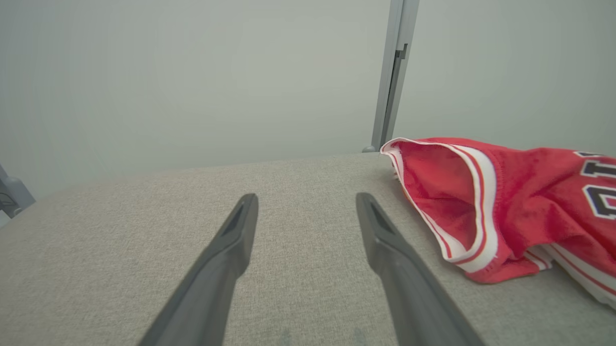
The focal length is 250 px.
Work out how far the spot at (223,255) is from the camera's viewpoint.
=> 72 mm
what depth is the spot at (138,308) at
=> 180 mm
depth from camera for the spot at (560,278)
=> 187 mm
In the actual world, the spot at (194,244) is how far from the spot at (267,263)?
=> 77 mm
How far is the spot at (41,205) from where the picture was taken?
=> 325 mm
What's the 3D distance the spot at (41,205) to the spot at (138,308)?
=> 283 mm
